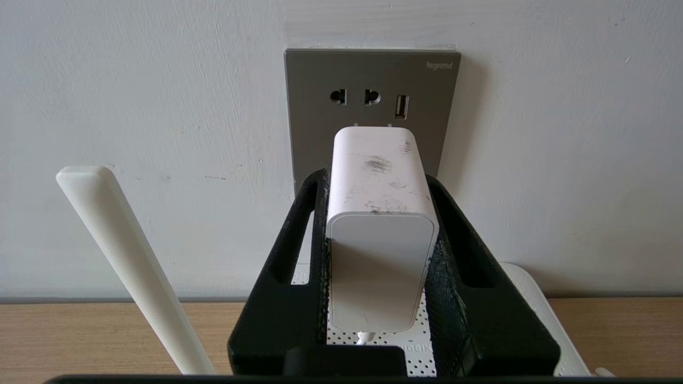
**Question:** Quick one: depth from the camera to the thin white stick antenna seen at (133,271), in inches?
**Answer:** 4.6 in.

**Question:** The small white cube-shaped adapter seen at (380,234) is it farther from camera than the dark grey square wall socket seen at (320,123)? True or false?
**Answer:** False.

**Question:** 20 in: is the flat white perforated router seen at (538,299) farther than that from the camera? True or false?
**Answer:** False.

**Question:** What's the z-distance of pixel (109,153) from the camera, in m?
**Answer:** 0.201 m.

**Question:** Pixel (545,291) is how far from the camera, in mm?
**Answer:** 270 mm.

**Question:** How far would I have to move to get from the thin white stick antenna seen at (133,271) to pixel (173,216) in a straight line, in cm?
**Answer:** 12.0 cm.

